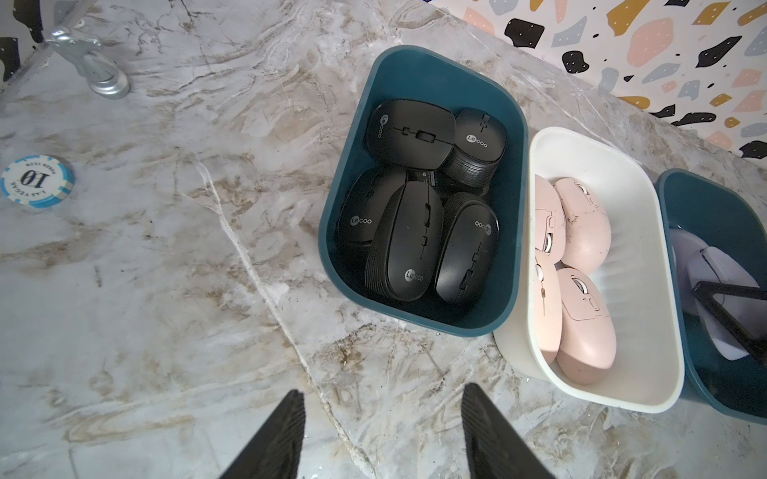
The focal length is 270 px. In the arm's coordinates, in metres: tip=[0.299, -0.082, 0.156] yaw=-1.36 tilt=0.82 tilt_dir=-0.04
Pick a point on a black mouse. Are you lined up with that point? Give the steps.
Black mouse: pixel (403, 253)
Where the gripper would land, going straight down: (334, 368)
Gap right in the picture ≈ 0.038 m
Gap up in the picture ≈ 0.077 m
Picture right, in the arm's axes = (cos(yaw), sin(yaw)) = (cos(-1.36), sin(-1.36)) = (0.209, -0.978)
Picture up, in the arm's axes = (-sin(yaw), cos(yaw)) = (0.978, 0.209)
Move = gap right × picture right + gap up × picture up = 0.038 × (0.209, -0.978) + 0.077 × (0.978, 0.209) = (0.083, -0.021) m
Target = tip + move = (0.299, -0.082) + (0.083, -0.021) = (0.382, -0.103) m
Length of the move = √(0.083² + (-0.021)²) = 0.086 m
Lined up (within 0.02 m)? 0.086 ≥ 0.02, so no
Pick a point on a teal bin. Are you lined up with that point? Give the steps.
Teal bin: pixel (411, 74)
Where the gripper would land, going straight down: (334, 368)
Gap right in the picture ≈ 0.060 m
Gap up in the picture ≈ 0.264 m
Picture right, in the arm's axes = (cos(yaw), sin(yaw)) = (cos(-1.36), sin(-1.36)) = (0.209, -0.978)
Picture up, in the arm's axes = (-sin(yaw), cos(yaw)) = (0.978, 0.209)
Move = gap right × picture right + gap up × picture up = 0.060 × (0.209, -0.978) + 0.264 × (0.978, 0.209) = (0.271, -0.004) m
Target = tip + move = (0.299, -0.082) + (0.271, -0.004) = (0.570, -0.086) m
Length of the move = √(0.271² + (-0.004)²) = 0.271 m
Lined up (within 0.02 m)? 0.271 ≥ 0.02, so no
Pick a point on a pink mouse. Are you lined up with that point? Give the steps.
Pink mouse: pixel (587, 348)
Where the gripper would land, going straight down: (334, 368)
Gap right in the picture ≈ 0.236 m
Gap up in the picture ≈ 0.014 m
Picture right, in the arm's axes = (cos(yaw), sin(yaw)) = (cos(-1.36), sin(-1.36)) = (0.209, -0.978)
Picture up, in the arm's axes = (-sin(yaw), cos(yaw)) = (0.978, 0.209)
Move = gap right × picture right + gap up × picture up = 0.236 × (0.209, -0.978) + 0.014 × (0.978, 0.209) = (0.063, -0.228) m
Target = tip + move = (0.299, -0.082) + (0.063, -0.228) = (0.362, -0.310) m
Length of the move = √(0.063² + (-0.228)²) = 0.237 m
Lined up (within 0.02 m)? 0.237 ≥ 0.02, so no
